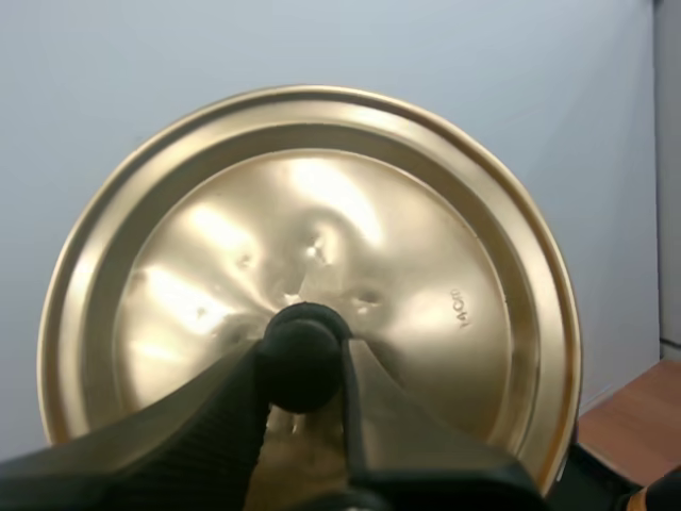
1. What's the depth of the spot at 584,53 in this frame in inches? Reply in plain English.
20.5 in.
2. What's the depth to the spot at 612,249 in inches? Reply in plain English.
It's roughly 25.3 in from the lens.
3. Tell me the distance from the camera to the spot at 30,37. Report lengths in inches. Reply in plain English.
The depth is 11.8 in.
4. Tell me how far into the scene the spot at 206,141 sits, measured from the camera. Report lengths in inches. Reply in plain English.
Close to 5.9 in.
